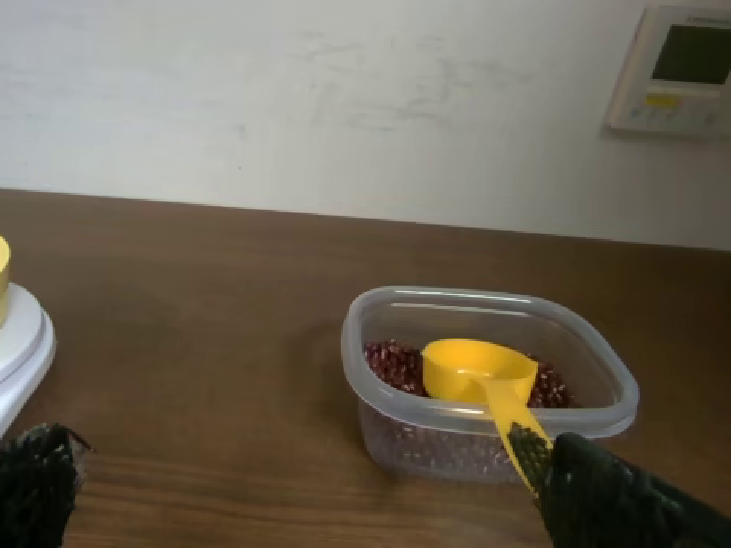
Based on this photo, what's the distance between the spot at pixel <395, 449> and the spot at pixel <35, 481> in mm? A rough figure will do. Measured point to point, the spot at pixel <395, 449> and the spot at pixel <35, 481> are 226 millimetres apart.
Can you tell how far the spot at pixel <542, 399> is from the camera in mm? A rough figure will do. The estimated depth of the spot at pixel <542, 399> from the camera is 319 millimetres.
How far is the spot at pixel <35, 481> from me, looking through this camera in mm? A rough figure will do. The spot at pixel <35, 481> appears at a camera distance of 77 millimetres.
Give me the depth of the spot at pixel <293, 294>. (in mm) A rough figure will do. The spot at pixel <293, 294> sits 455 millimetres from the camera.
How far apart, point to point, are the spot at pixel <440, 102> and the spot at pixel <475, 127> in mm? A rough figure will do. The 3D distance between the spot at pixel <440, 102> and the spot at pixel <475, 127> comes to 51 millimetres.
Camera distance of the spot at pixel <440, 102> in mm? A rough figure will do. Looking through the camera, the spot at pixel <440, 102> is about 569 millimetres away.
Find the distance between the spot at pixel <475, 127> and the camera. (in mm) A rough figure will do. In this image, the depth of the spot at pixel <475, 127> is roughly 586 millimetres.
